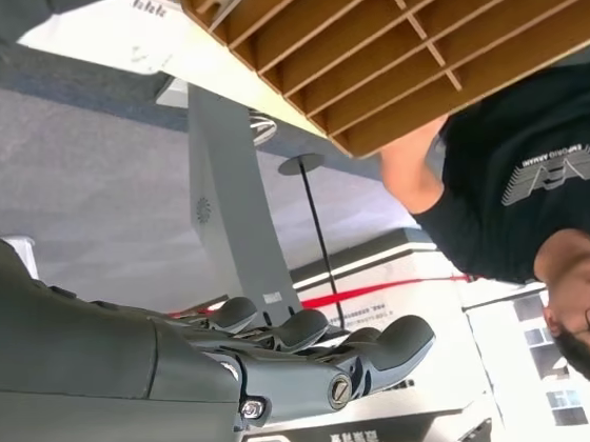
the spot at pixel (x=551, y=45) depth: 0.285 metres
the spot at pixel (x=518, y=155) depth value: 0.843 metres
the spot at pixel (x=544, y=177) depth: 0.834 metres
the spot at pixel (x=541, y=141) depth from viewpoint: 0.833 metres
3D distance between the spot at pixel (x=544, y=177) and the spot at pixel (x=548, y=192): 0.028 metres
